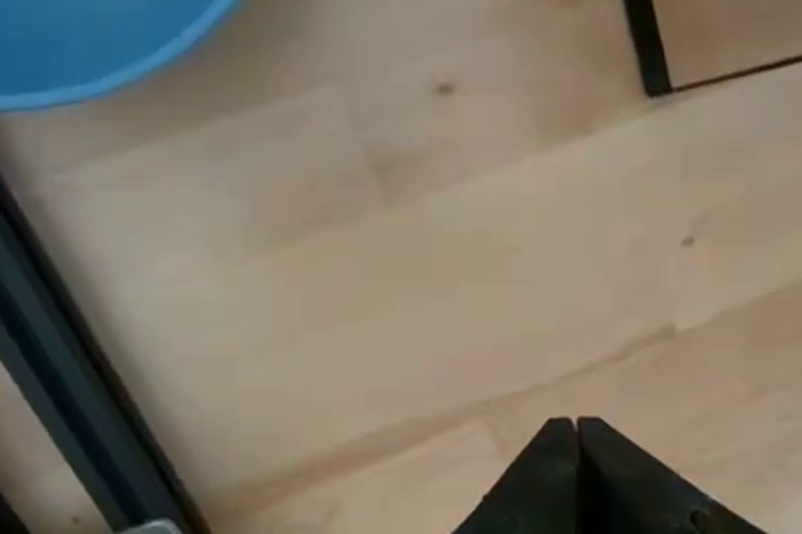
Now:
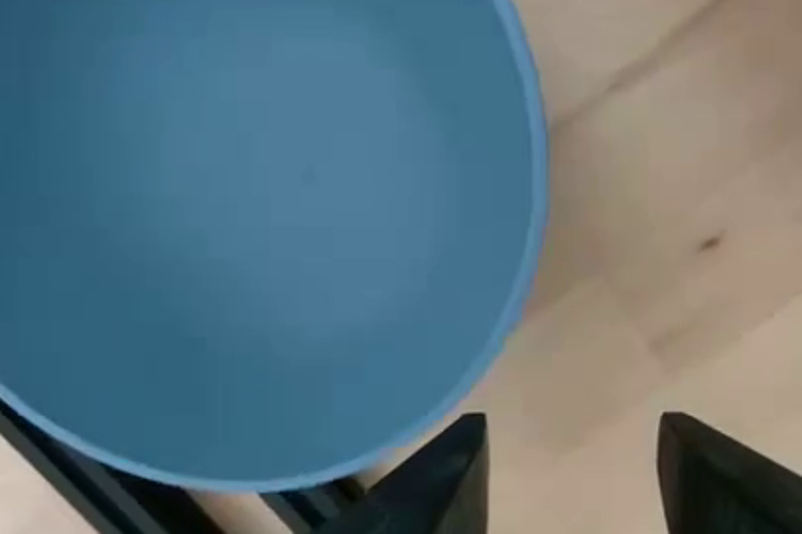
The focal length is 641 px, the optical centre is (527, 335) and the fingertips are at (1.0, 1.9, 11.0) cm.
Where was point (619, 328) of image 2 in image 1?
[347, 142]
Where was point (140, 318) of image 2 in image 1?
out of view
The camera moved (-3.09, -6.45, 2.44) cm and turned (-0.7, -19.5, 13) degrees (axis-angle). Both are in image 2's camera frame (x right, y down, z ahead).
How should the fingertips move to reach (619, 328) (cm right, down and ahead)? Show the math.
Same point in image 1: (347, 142)
Lens distortion: small
Without the rotation = (347, 142) rotated by (0.7, 19.5, -13) degrees = (530, 162)
Parallax in y = 162 - 328 = -166 px
Pixels from centre = 162 - 335 = -173 px
Depth = (focal length * move down - pixels from centre * move ahead) / parallax = (641 * (-6.45) - (-173) * 2.44) / (-166) = (-4134.45 - (-422.12)) / (-166) = -3712.33 / (-166) = 22.4 cm
Right of the camera = (x - centre x) * depth / focal length = (619 - 527) * 22.4 / 641 = 3.2 cm
Down from the camera = (y - centre y) * depth / focal length = (328 - 335) * 22.4 / 641 = -0.2 cm
Offset = (right, down, depth) - fingertips = (3.2, -0.2, 22.4) - (1.0, 1.9, 11.0) = (2.2, -2.1, 11.4) cm
Between the fingers? no
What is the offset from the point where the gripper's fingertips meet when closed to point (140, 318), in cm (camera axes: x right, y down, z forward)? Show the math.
Same point in image 1: out of view, so can't triangulate
Depth by eye ≈ 19.6 cm
Right of the camera ≈ -12.0 cm
Down from the camera ≈ -0.5 cm
Offset = (right, down, depth) - fingertips = (-12.0, -0.5, 19.6) - (1.0, 1.9, 11.0) = (-13.0, -2.4, 8.6) cm
Between the fingers? no
